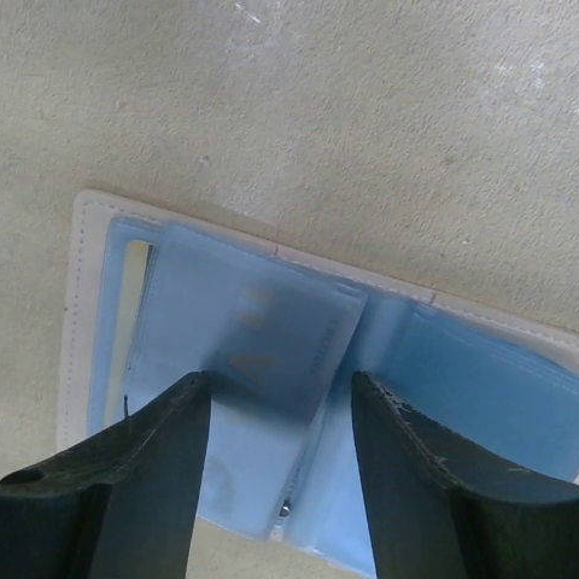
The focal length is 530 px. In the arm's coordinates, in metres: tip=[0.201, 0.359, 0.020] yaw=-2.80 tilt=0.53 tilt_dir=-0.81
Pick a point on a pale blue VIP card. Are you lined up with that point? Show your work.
Pale blue VIP card: at (247, 319)
Where the gripper would land: (279, 387)
Error right in the picture ≈ -0.008 m
Error up in the picture ≈ 0.021 m
Picture right, in the arm's axes = (cos(yaw), sin(yaw)) = (cos(-2.80), sin(-2.80)) = (-0.942, -0.335)
Picture up, in the arm's axes = (-sin(yaw), cos(yaw)) = (0.335, -0.942)
Move = error right · picture right + error up · picture up = -0.008 · (-0.942, -0.335) + 0.021 · (0.335, -0.942) = (0.015, -0.017) m
Target = tip + move = (0.201, 0.359) + (0.015, -0.017) = (0.216, 0.342) m
Distance to move = √(0.015² + (-0.017)²) = 0.023 m
Lined up (within 0.02 m)? 0.023 ≥ 0.02, so no
